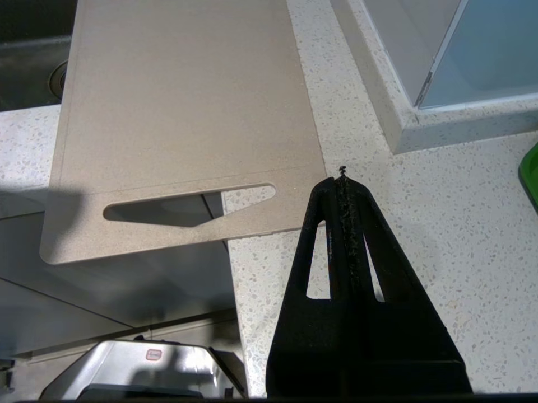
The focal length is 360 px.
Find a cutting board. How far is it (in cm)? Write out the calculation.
Pixel: (188, 121)
Edge pixels: (58, 131), (315, 131)
Apparent size = 315 - 58 = 257 px
Actual size ≈ 25.5 cm
Depth = focal length × actual size / apparent size = 360 × 25.5 / 257 = 35.7 cm
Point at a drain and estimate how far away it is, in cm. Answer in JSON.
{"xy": [55, 76], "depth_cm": 65.1}
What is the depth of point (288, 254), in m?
0.309
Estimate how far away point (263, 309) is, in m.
0.288
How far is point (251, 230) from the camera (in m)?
0.315
